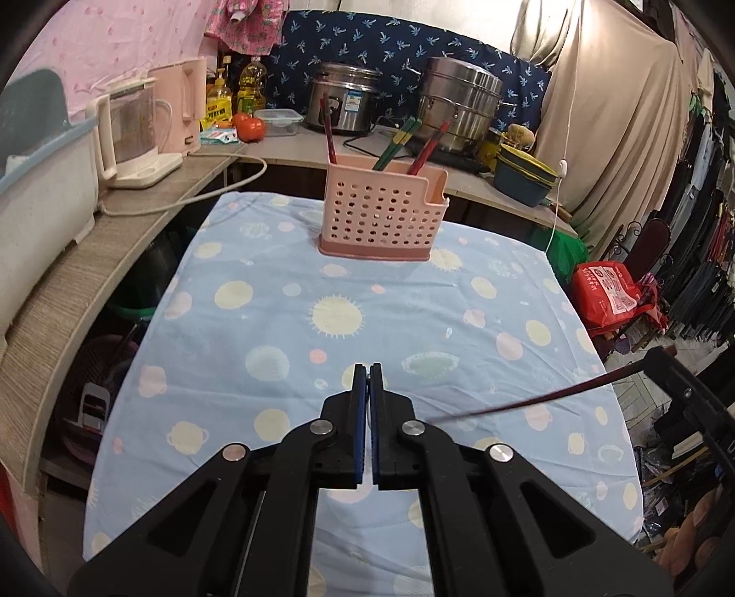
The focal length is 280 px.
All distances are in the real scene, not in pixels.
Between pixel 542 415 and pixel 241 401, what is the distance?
35.4cm

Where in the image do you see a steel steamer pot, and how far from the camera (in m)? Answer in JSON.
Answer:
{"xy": [459, 110], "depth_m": 0.696}

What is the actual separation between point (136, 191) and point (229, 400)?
0.45m

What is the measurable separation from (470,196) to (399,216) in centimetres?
41.6

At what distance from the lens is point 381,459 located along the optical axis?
0.221ft

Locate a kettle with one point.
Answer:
(137, 132)

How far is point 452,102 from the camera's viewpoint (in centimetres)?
68.1

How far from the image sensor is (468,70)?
603mm

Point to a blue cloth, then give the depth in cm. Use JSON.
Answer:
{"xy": [367, 321], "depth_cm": 35.3}

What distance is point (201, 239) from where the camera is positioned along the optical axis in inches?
16.03

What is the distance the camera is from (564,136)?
86.1 cm

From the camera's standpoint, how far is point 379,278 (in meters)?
0.41

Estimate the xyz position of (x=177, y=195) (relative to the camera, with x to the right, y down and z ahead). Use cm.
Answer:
(-32.7, -17.4, 38.0)

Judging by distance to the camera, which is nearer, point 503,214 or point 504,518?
point 504,518

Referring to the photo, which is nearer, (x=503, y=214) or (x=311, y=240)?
(x=311, y=240)

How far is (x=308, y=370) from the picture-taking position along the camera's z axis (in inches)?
11.38

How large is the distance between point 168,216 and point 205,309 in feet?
0.59

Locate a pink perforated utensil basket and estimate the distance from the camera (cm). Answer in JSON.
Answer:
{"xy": [380, 216], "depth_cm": 39.6}

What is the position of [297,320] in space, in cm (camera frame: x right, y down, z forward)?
(-8.4, 2.8, 33.3)

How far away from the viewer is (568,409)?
11.69 inches

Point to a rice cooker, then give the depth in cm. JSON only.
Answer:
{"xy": [345, 106], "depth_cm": 77.6}

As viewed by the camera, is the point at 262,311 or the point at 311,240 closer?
the point at 262,311

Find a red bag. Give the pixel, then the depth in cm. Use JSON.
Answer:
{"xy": [607, 293], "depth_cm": 81.8}
